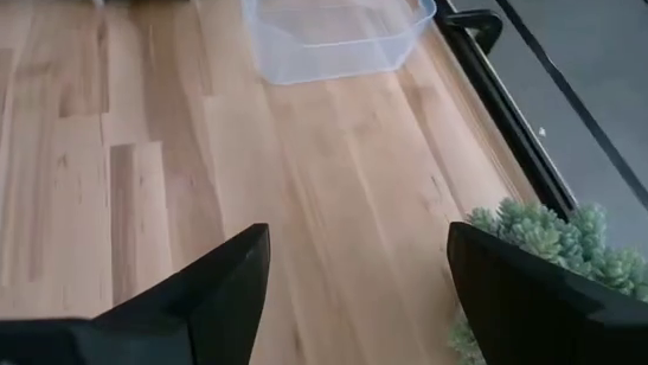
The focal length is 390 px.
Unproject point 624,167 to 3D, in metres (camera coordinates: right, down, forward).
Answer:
(1.302, -0.064, 1.631)

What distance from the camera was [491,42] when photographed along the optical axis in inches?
19.87

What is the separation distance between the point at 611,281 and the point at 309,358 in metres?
0.202

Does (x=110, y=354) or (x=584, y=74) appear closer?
(x=110, y=354)

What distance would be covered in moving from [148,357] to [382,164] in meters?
0.345

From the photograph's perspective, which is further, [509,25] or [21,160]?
[509,25]

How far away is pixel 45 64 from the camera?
14.67 inches

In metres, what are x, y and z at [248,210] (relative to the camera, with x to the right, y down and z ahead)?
(-0.066, 0.024, 0.336)

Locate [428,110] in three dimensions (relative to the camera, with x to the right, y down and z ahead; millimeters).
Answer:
(117, -81, 427)

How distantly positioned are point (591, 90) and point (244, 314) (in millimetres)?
2253

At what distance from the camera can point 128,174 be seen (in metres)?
0.333

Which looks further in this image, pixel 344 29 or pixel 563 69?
pixel 563 69

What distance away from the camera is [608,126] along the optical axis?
1.741m

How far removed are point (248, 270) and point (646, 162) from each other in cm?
214.2

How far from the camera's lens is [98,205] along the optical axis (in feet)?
1.038

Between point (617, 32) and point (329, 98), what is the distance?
251.0cm

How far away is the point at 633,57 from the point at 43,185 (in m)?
2.665

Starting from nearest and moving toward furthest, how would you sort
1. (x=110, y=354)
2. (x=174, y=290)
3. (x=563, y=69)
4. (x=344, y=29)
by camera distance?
(x=110, y=354) < (x=174, y=290) < (x=344, y=29) < (x=563, y=69)

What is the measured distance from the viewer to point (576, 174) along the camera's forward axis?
1.566m

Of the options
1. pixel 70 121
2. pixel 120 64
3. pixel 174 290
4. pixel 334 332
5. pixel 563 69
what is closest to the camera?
pixel 174 290

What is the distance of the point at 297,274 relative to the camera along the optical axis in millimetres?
316

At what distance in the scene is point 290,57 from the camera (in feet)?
1.235

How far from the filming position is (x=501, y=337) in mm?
80
